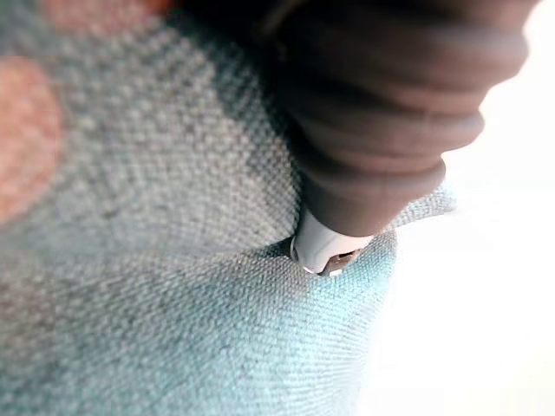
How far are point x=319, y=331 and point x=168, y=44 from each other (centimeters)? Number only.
9.7
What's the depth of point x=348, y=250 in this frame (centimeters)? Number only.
7.8
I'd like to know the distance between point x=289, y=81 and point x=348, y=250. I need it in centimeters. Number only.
4.8
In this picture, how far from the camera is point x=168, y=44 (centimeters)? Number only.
4.9
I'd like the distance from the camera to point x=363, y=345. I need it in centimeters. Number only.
12.4
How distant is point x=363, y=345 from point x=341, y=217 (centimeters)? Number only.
8.3
